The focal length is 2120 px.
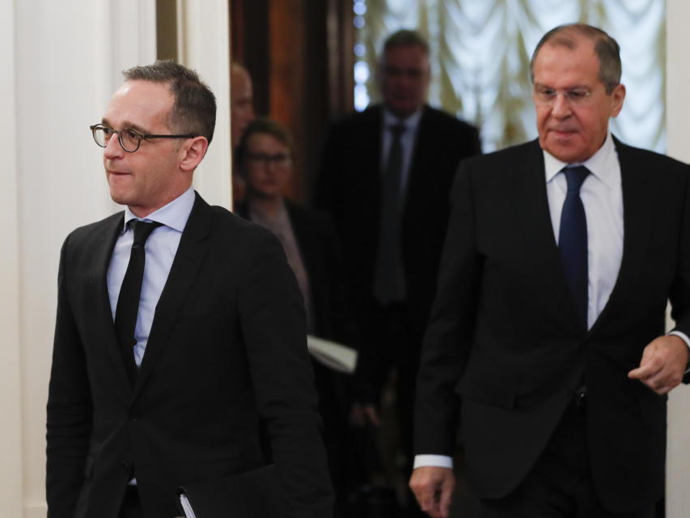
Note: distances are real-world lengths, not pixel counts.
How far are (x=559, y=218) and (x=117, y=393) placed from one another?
4.99 feet

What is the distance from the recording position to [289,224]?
331 inches

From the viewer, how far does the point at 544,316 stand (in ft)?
15.9

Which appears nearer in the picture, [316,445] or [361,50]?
[316,445]

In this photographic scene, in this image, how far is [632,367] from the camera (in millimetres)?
4880

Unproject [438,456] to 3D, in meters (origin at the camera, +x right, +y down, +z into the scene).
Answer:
(0.23, 0.48, 5.17)

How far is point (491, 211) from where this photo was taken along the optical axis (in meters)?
5.10

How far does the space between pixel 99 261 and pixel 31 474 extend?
140cm

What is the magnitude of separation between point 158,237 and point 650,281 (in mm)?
1369

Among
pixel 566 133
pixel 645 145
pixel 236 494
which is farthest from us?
pixel 645 145

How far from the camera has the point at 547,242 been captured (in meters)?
4.90

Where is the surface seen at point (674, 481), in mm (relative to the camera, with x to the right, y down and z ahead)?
(913, 616, 5888)

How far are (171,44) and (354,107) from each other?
910 centimetres

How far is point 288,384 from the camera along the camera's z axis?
3780 mm

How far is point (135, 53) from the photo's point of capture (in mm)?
5202

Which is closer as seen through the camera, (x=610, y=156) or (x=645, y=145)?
(x=610, y=156)

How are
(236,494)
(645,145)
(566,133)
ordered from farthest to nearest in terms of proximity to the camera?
(645,145), (566,133), (236,494)

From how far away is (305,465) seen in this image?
12.3ft

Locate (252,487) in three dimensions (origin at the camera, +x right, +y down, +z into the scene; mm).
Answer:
(-164, 407, 3784)

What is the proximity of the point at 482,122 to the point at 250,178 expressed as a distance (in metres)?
6.41

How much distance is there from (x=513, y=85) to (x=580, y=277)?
9.67 metres

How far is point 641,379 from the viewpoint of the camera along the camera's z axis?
180 inches
